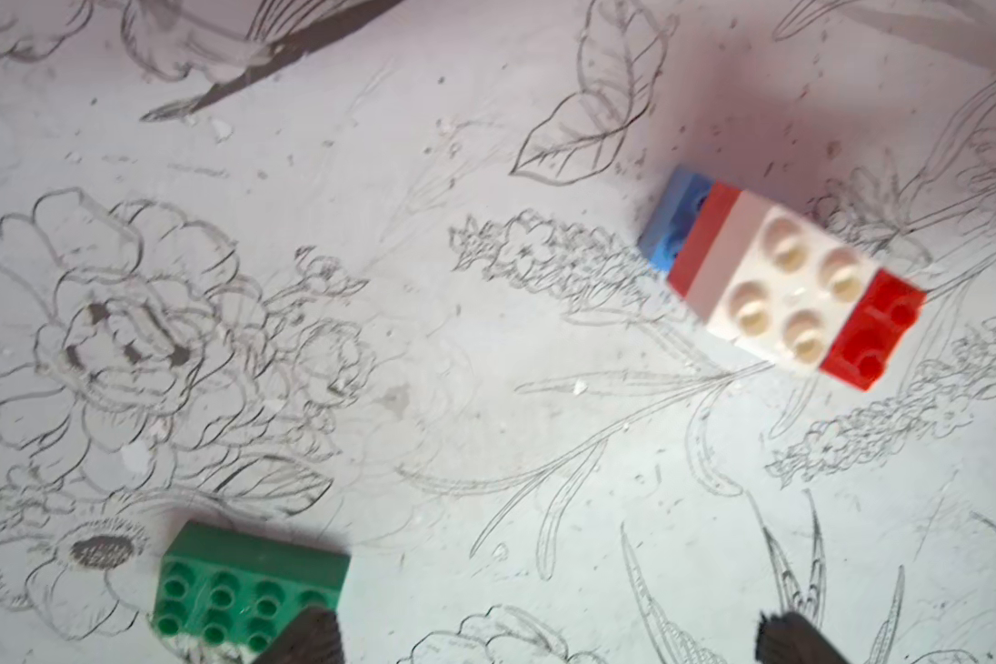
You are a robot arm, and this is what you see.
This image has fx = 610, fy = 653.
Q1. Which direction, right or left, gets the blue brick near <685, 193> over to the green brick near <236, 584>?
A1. Left

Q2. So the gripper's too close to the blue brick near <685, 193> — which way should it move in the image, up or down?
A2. Down

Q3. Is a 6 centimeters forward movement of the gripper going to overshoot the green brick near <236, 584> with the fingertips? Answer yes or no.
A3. No

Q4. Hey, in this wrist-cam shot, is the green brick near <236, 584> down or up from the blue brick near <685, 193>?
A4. Down

